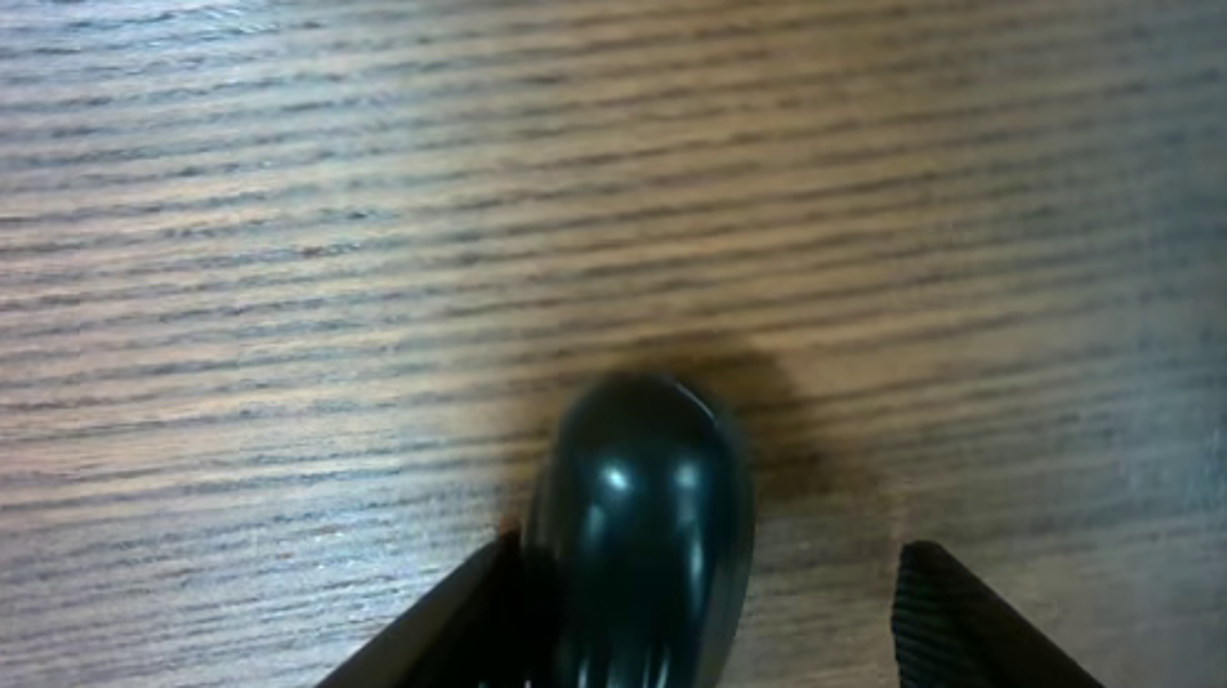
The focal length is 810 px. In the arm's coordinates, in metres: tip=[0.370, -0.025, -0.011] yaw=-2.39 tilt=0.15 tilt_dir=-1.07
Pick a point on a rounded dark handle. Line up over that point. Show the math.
Rounded dark handle: at (639, 529)
Going straight down, the gripper lands at: (710, 580)
Error right in the image: about -0.008 m
Error up in the image: about 0.015 m
Image right, in the arm's axes = (cos(yaw), sin(yaw)) = (cos(-2.39), sin(-2.39)) = (-0.731, -0.683)
Image up, in the arm's axes = (-sin(yaw), cos(yaw)) = (0.683, -0.731)
Move = error right * image right + error up * image up = -0.008 * (-0.731, -0.683) + 0.015 * (0.683, -0.731) = (0.016, -0.006) m
New position = tip + move = (0.370, -0.025) + (0.016, -0.006) = (0.386, -0.031) m
Distance to move = sqrt(0.016^2 + (-0.006)^2) = 0.017 m
Lined up before the move (within 0.02 m)? 0.017 < 0.02, so yes
